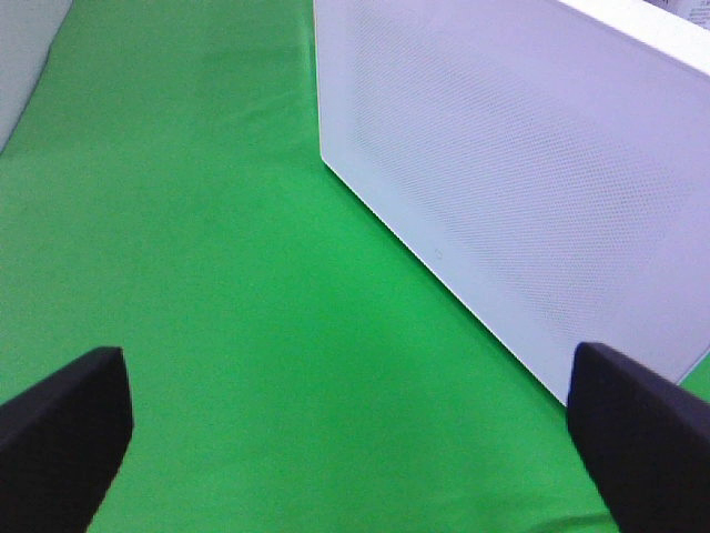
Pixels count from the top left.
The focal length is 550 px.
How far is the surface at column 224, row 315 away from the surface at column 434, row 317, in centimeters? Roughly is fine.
16 centimeters
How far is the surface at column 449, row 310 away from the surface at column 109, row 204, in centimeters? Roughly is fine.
32 centimeters
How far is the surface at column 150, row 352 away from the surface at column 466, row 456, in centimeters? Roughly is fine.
23 centimeters
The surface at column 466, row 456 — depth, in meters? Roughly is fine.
0.35 meters
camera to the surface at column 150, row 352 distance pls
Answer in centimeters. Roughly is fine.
41 centimeters
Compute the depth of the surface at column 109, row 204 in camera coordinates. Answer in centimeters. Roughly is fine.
51 centimeters
